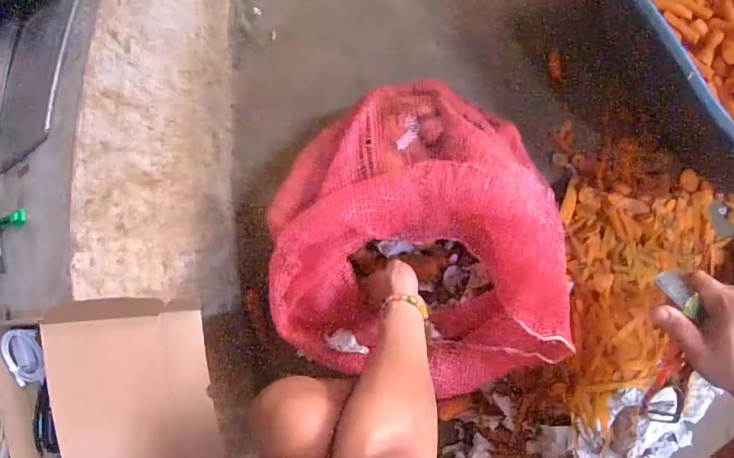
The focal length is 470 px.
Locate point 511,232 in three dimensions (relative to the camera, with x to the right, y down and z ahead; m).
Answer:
(0.180, 0.002, 0.565)

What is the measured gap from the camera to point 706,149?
69.0 cm

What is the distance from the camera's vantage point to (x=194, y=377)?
657 mm

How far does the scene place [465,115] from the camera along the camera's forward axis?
652mm

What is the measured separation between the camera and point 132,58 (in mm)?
825

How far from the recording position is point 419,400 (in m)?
0.43

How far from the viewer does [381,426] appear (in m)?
0.37

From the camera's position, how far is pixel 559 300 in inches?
22.43

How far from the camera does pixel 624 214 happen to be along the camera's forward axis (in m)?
0.69

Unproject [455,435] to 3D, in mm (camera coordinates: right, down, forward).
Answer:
(157, 385, 798)

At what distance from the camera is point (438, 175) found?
60.6 cm

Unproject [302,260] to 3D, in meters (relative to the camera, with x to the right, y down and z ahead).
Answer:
(-0.096, 0.045, 0.689)
